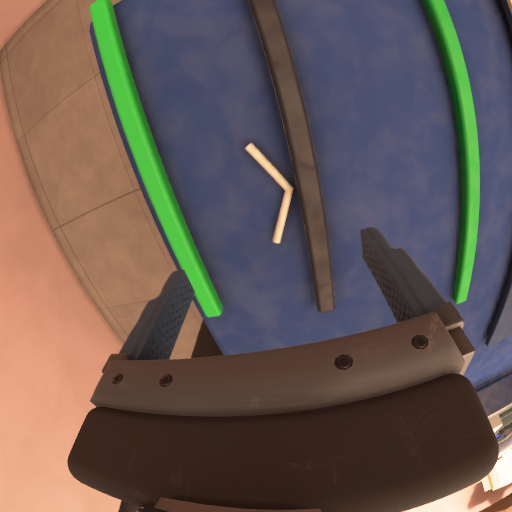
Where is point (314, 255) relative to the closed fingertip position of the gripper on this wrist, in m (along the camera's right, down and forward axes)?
(0.060, -0.005, 0.146)

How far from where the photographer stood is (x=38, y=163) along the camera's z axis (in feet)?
3.209

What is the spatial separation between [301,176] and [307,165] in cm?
1.3

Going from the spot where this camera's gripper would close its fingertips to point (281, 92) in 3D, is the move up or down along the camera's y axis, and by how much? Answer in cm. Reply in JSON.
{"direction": "up", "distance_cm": 16.5}

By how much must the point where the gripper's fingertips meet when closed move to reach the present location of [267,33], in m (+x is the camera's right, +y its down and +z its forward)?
(0.002, -0.222, 0.028)

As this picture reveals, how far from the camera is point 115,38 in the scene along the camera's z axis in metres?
0.182

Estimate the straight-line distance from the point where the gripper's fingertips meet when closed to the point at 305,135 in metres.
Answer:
0.154

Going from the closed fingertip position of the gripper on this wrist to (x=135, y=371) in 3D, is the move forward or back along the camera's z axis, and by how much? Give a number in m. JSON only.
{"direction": "back", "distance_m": 0.082}

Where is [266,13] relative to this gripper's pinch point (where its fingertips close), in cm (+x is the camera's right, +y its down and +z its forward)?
(0.1, -24.3, 1.6)

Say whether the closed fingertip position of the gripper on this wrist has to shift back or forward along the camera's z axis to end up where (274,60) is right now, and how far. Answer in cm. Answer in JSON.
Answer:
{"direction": "forward", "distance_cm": 4.3}

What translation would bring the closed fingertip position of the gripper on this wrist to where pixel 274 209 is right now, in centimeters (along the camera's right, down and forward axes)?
(1.2, -6.0, 14.4)

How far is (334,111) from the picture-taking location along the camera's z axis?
23.7 cm

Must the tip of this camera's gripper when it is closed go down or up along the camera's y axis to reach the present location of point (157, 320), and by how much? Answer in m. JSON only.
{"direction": "down", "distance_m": 0.028}

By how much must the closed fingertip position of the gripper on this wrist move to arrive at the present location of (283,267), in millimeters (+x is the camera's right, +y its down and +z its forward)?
(27, 11, 183)

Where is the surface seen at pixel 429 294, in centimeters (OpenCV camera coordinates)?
(6.5, 1.4, 7.9)

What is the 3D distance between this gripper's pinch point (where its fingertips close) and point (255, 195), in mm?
157

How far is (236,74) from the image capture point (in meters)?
0.223

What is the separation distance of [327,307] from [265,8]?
37.0 cm

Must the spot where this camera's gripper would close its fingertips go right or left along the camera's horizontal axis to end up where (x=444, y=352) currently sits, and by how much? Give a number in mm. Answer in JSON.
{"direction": "right", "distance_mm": 36}
